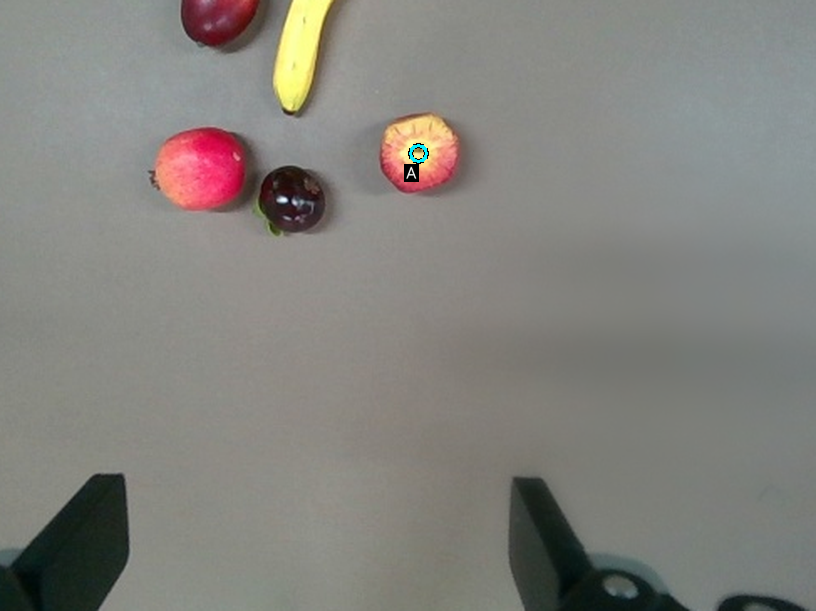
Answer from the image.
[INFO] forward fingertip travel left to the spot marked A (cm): 39.3
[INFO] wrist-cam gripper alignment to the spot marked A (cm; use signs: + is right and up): (+5.9, +12.2)
